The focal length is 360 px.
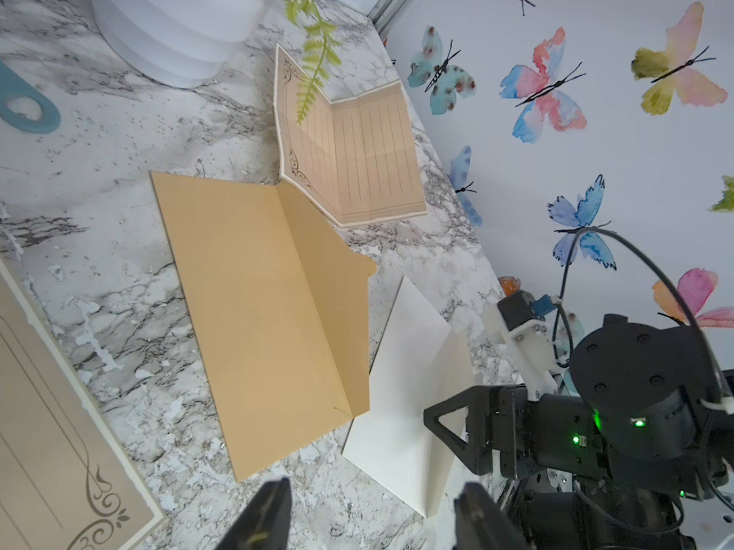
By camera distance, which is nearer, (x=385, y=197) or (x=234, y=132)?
(x=234, y=132)

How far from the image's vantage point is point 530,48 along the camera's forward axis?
0.606 meters

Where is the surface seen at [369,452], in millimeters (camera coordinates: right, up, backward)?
(2, -150, -316)

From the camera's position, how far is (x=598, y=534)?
32.8 cm

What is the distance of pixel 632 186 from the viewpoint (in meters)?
0.560

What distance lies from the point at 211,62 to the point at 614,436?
15.08 inches

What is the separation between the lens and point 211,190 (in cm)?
30.9

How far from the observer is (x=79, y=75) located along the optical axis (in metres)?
0.271

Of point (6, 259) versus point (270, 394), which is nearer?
point (6, 259)

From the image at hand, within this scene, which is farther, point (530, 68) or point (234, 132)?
point (530, 68)

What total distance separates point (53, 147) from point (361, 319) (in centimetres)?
24.3

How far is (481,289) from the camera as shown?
59.2cm

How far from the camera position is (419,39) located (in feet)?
2.357

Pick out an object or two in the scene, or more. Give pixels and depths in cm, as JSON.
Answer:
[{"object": "tan envelope", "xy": [252, 309], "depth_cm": 29.2}, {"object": "white envelope", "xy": [405, 387], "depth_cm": 37.9}]

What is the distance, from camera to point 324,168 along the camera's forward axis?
0.424 meters

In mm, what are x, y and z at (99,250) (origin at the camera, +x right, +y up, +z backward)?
(-173, 14, -234)

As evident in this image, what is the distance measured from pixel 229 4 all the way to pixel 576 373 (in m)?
0.323
